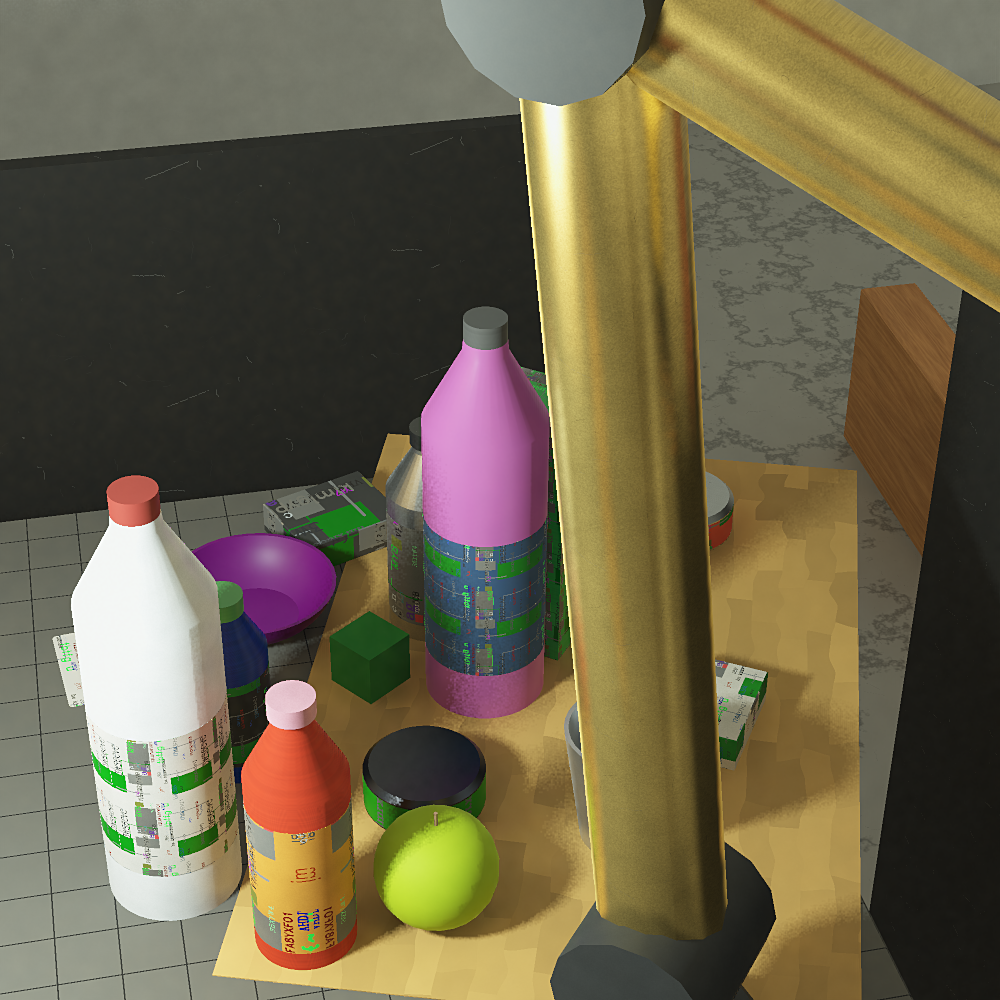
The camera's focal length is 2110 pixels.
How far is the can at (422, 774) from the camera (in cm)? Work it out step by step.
Actual size ≈ 8.4 cm
Endpoints: (363, 782), (485, 766)
Size in the image = √((485 - 363)² + (782 - 766)²) = 123 px
Depth = focal length · actual size / size in the image = 2110 · 8.4 / 123 = 144.1 cm
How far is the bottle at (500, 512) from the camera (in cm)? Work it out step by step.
Actual size ≈ 8.6 cm
Endpoints: (423, 512), (547, 512)
Size in the image = 547 - 423 = 124 px
Depth = focal length · actual size / size in the image = 2110 · 8.6 / 124 = 146.3 cm
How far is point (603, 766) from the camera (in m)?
1.117
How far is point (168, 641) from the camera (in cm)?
124.8
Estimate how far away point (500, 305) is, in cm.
196.1
